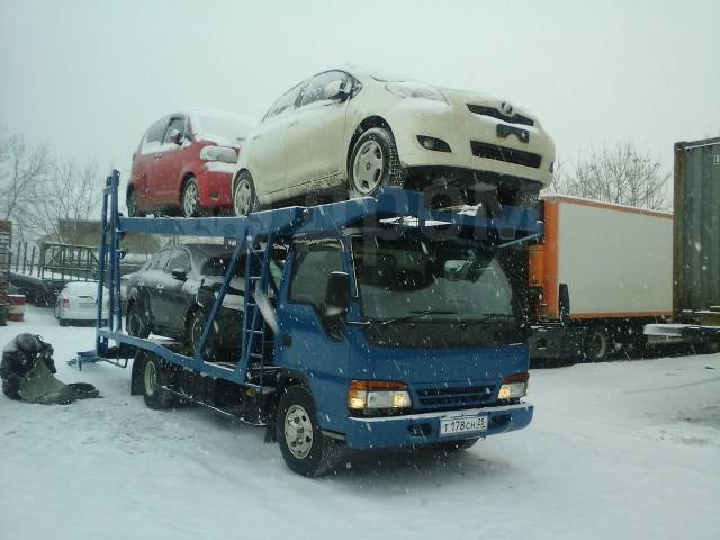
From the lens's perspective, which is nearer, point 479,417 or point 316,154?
point 479,417

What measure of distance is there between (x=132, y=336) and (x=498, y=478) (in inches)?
199

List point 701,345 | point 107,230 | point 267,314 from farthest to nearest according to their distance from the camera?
point 701,345
point 107,230
point 267,314

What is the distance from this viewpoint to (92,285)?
18.0m

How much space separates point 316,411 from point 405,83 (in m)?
2.80

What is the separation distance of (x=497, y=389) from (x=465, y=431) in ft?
1.70

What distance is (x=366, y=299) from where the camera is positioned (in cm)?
490

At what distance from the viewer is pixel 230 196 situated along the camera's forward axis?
813cm

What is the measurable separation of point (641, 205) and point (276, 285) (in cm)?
2878

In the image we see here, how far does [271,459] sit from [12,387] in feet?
12.5

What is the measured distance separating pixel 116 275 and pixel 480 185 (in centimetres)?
553

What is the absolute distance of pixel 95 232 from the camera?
46.9m

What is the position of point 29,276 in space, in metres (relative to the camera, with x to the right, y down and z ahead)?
(-10.55, 0.20, 21.25)

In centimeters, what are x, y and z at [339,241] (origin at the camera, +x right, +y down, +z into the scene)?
(-16, -22, 520)

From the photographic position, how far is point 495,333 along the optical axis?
5297 mm

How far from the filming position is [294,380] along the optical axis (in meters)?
5.56

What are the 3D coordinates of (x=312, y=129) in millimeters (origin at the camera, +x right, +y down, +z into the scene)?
(-447, -1310, 6219)

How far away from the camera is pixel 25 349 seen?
8.00 metres

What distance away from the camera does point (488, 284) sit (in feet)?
18.3

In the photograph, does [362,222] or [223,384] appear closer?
[362,222]

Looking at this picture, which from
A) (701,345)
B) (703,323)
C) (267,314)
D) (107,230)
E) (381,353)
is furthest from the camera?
(701,345)

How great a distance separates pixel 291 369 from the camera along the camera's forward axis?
5391 millimetres

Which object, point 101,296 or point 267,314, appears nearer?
point 267,314
